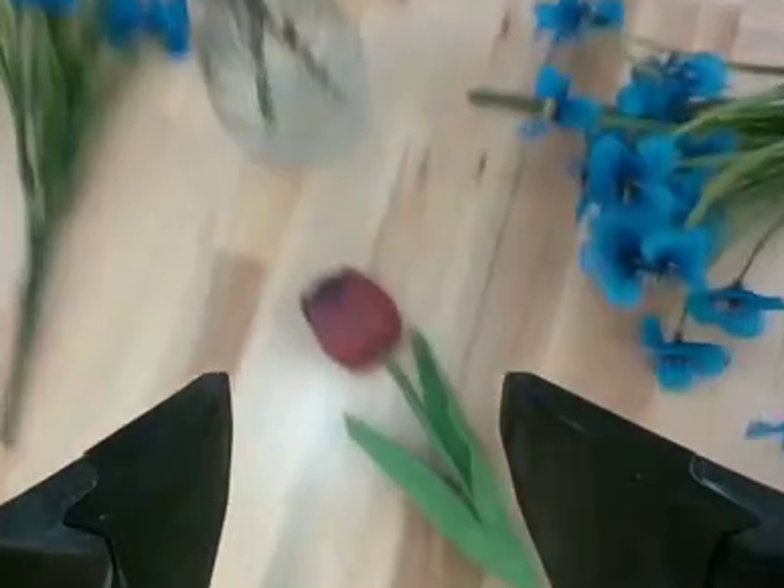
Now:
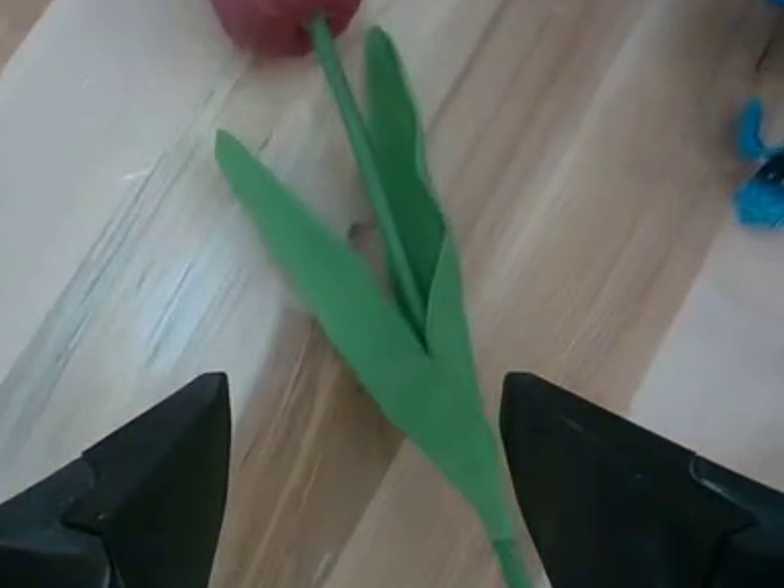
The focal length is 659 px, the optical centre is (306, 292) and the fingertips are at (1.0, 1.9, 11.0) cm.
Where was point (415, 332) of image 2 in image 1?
[470, 509]
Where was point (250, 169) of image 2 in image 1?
[366, 432]
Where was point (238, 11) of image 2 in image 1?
[339, 353]
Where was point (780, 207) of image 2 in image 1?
[681, 376]
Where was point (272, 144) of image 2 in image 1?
[375, 416]
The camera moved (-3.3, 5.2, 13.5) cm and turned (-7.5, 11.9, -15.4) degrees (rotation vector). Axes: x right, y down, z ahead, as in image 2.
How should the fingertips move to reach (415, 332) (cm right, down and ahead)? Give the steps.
Match in image 1: (470, 509)
Lens distortion: small
Corrected for the turn = (470, 509) rotated by (7.5, -11.9, 15.4) degrees = (280, 430)
Shift in x = 280 - 415 = -135 px
Pixels from centre = 280 - 306 = -26 px
Depth = (focal length * move right - pixels from centre * move ahead) / shift = (659 * (-3.3) - (-26) * 13.5) / (-135) = (-2174.7 - (-351)) / (-135) = -1823.7 / (-135) = 13.5 cm
Right of the camera = (x - centre x) * depth / focal length = (415 - 306) * 13.5 / 659 = 2.2 cm
Down from the camera = (y - centre y) * depth / focal length = (332 - 292) * 13.5 / 659 = 0.8 cm
From the fingertips = (right, down, depth) - fingertips = (2.2, 0.8, 13.5) - (1.0, 1.9, 11.0) = (1.2, -1.1, 2.5) cm
Between the fingers? no
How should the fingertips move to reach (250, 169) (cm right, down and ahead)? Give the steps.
Match in image 1: (366, 432)
Lens distortion: small
Corrected for the turn = (366, 432) rotated by (7.5, -11.9, 15.4) degrees = (203, 338)
Shift in y = 338 - 169 = 169 px
Pixels from centre = 338 - 292 = 46 px
Depth = (focal length * move down - pixels from centre * move ahead) / shift = (659 * 5.2 - 46 * 13.5) / 169 = (3426.8 - 621) / 169 = 2805.8 / 169 = 16.6 cm
Right of the camera = (x - centre x) * depth / focal length = (250 - 306) * 16.6 / 659 = -1.4 cm
Down from the camera = (y - centre y) * depth / focal length = (169 - 292) * 16.6 / 659 = -3.1 cm
From the fingertips = (right, down, depth) - fingertips = (-1.4, -3.1, 16.6) - (1.0, 1.9, 11.0) = (-2.4, -5.0, 5.6) cm
Between the fingers? no
